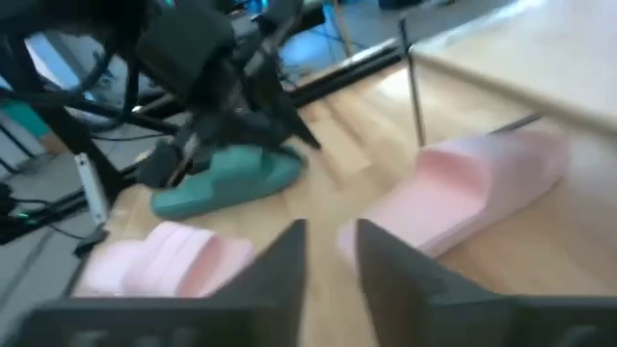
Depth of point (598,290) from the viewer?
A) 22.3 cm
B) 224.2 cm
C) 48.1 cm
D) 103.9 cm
A) 22.3 cm
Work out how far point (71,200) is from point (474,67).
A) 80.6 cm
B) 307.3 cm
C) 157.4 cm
A) 80.6 cm
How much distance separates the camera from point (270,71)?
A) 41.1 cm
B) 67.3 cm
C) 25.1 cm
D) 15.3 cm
C) 25.1 cm
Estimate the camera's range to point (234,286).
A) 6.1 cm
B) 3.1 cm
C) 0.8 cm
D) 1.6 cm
A) 6.1 cm
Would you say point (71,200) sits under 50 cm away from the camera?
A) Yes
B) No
B) No
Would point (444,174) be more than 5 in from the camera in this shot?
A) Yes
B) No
A) Yes
